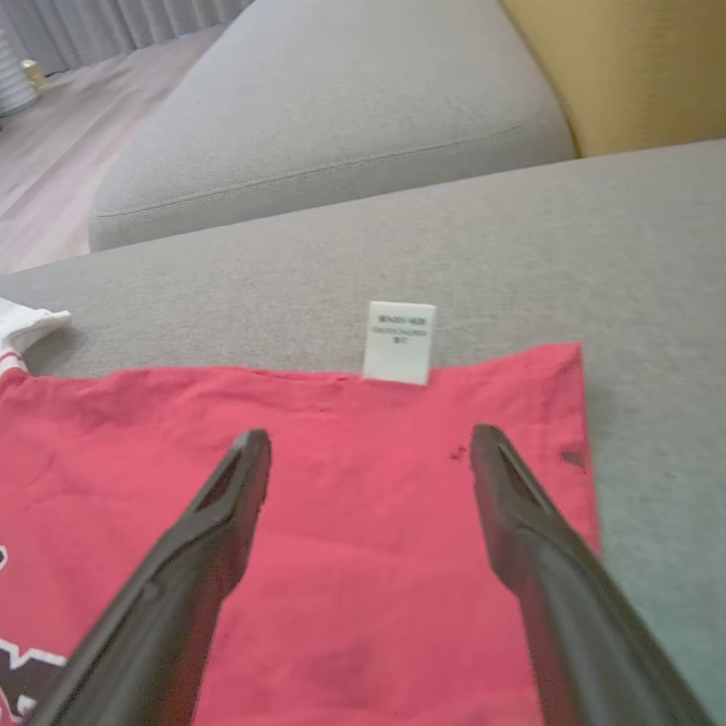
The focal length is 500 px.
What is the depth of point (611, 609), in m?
0.07
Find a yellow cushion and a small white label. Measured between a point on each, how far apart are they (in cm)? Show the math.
Yellow cushion: pixel (725, 61), depth ≈ 36.4 cm
Small white label: pixel (401, 344), depth ≈ 20.9 cm
Offset in the image plane ≈ 35.0 cm
Depth offset = 36.4 − 20.9 = 15.5 cm
Straight-line distance = √(offset in the image plane² + depth offset²) = √(35.0² + 15.5²) = 38.3 cm
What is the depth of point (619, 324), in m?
0.21
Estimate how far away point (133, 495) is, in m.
0.20
